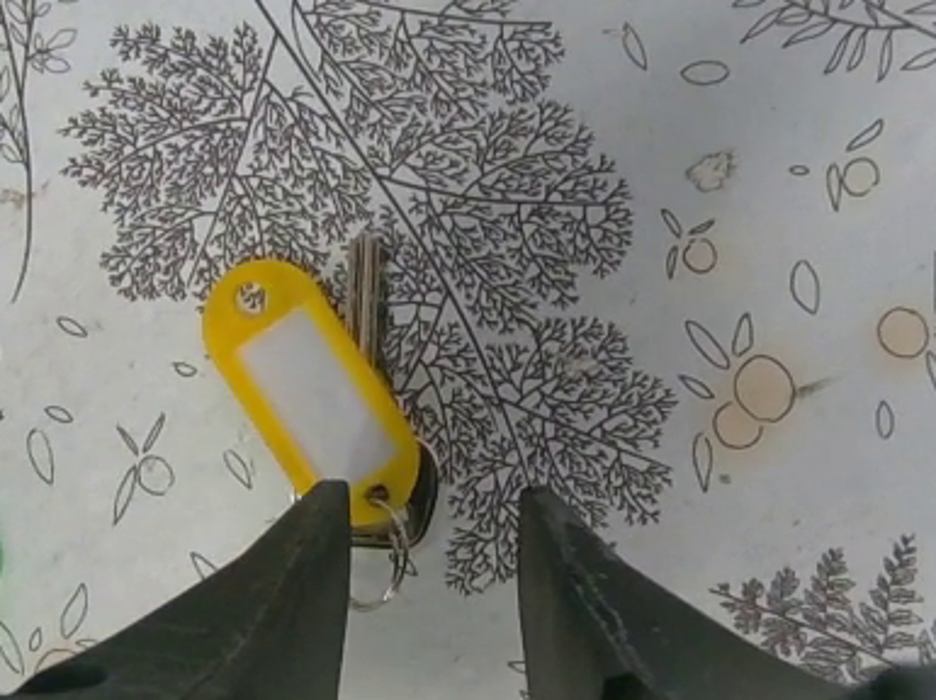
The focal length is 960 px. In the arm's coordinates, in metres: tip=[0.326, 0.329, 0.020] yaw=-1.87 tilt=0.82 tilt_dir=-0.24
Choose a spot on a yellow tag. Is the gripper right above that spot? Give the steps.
Yellow tag: pixel (322, 409)
Where the gripper would land: (438, 495)
Offset right in the picture ≈ -0.019 m
Offset up in the picture ≈ 0.015 m
Picture right, in the arm's axes = (cos(yaw), sin(yaw)) = (cos(-1.87), sin(-1.87)) = (-0.295, -0.956)
Picture up, in the arm's axes = (-sin(yaw), cos(yaw)) = (0.956, -0.295)
Move = offset right × picture right + offset up × picture up = -0.019 × (-0.295, -0.956) + 0.015 × (0.956, -0.295) = (0.020, 0.014) m
New position = tip + move = (0.326, 0.329) + (0.020, 0.014) = (0.346, 0.343) m
Distance to move = √(0.020² + 0.014²) = 0.024 m
Lined up (within 0.02 m)? 0.024 ≥ 0.02, so no
